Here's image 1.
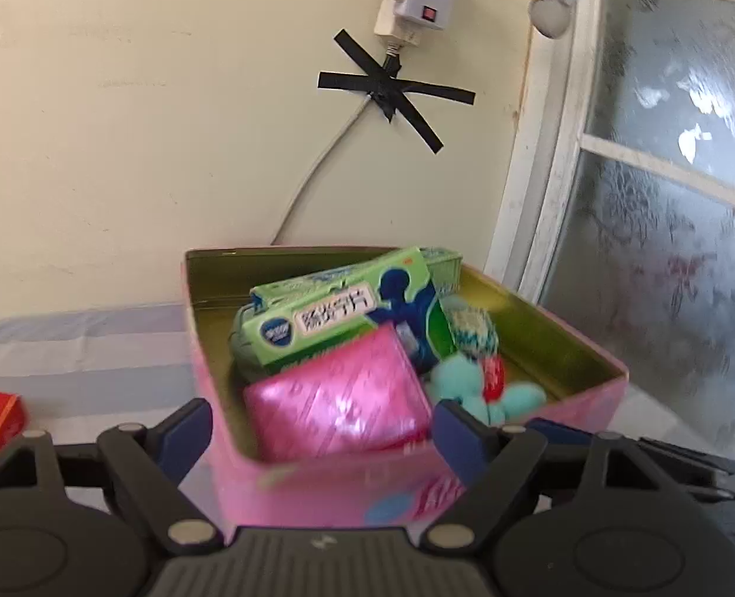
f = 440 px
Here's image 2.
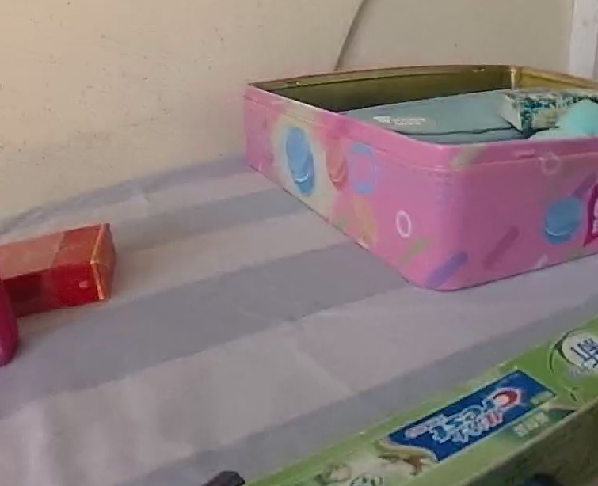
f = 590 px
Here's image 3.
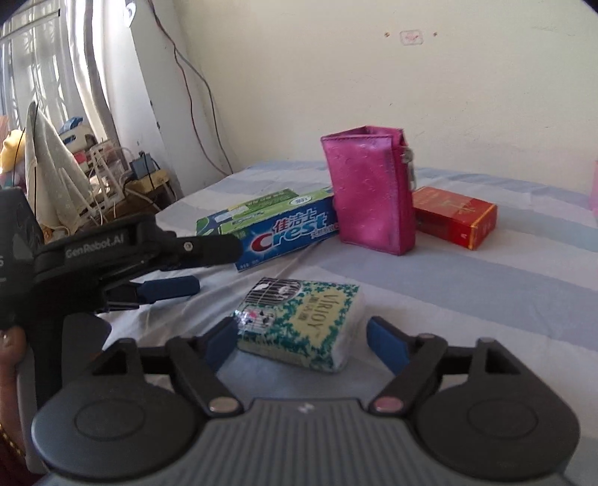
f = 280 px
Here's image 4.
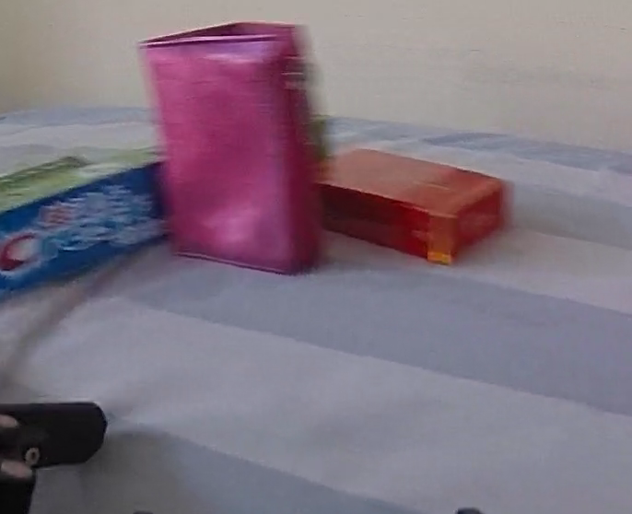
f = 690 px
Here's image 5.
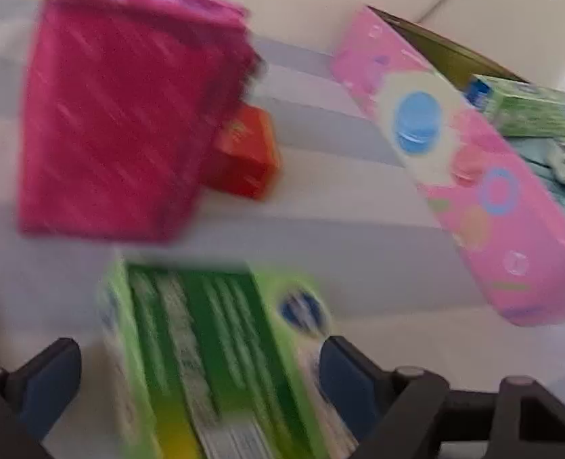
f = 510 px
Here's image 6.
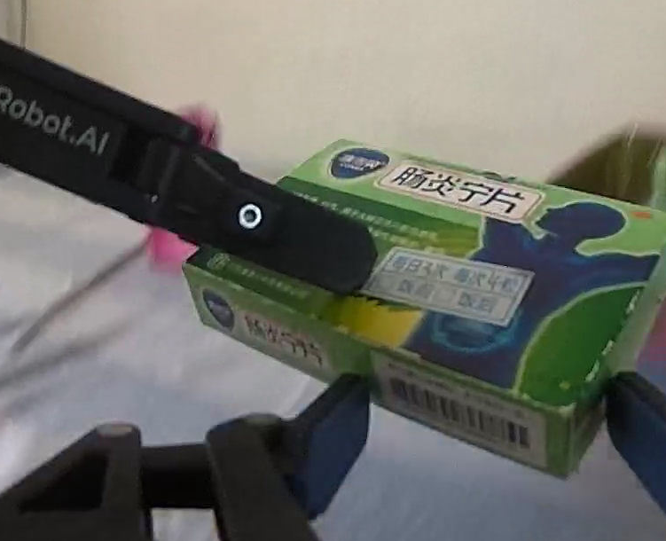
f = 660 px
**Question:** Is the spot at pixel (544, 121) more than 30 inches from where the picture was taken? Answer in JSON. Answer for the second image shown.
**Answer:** {"estimate": false}

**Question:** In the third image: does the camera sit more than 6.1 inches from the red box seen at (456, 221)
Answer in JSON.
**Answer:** {"estimate": true}

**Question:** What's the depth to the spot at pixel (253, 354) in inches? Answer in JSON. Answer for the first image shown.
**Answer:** {"estimate_in": 11.3}

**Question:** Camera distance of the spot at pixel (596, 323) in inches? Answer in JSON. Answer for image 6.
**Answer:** {"estimate_in": 5.0}

